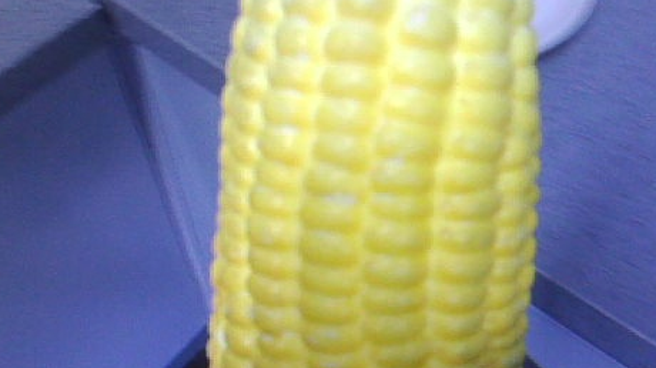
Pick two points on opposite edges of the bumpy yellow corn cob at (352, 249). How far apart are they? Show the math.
Actual size ≈ 4.4 cm
Endpoints: (215, 244), (533, 256)
Apparent size = √((533 − 215)² + (256 − 244)²) = 318 px
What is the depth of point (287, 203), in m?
0.088
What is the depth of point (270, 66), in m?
0.088
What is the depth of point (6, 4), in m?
0.576
